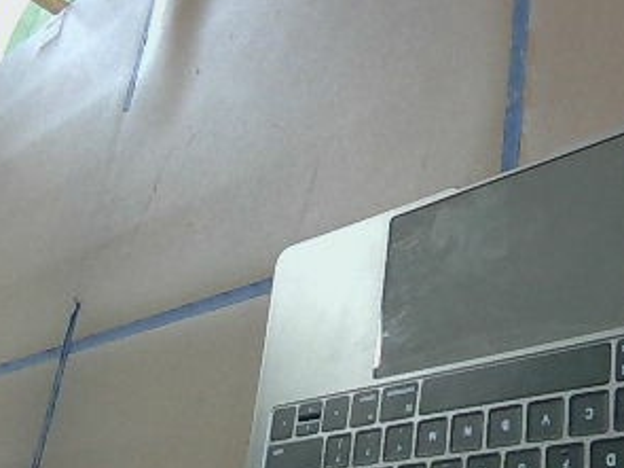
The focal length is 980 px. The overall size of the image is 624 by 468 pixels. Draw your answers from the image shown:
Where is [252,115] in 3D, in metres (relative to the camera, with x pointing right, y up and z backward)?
(-0.038, 0.077, -0.655)

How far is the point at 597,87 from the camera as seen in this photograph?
1.407 ft

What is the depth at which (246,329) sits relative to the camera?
1.831 ft

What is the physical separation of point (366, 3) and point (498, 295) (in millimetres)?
257

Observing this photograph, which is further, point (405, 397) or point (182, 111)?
point (182, 111)

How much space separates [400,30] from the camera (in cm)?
56.4

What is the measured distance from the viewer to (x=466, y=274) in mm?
430

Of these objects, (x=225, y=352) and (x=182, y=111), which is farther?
(x=182, y=111)

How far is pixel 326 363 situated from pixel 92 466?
228 mm

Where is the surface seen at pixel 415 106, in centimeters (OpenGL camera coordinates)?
(5.5, 6.7, -52.4)

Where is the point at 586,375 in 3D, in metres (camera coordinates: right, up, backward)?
(0.103, -0.053, -0.359)

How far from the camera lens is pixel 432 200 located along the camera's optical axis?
0.469 m

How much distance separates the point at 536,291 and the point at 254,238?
23.4cm

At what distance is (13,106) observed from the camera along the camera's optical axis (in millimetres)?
1050

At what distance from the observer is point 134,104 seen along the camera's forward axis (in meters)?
0.814

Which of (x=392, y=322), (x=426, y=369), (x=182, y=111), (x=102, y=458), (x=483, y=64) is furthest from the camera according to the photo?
(x=182, y=111)

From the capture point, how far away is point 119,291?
699 millimetres

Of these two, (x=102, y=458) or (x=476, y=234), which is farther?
(x=102, y=458)

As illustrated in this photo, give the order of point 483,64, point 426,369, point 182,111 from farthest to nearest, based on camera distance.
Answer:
point 182,111
point 483,64
point 426,369

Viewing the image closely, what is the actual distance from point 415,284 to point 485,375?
0.070 m

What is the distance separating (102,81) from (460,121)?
0.478m

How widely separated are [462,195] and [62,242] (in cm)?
44.9

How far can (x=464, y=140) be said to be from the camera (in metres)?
0.482
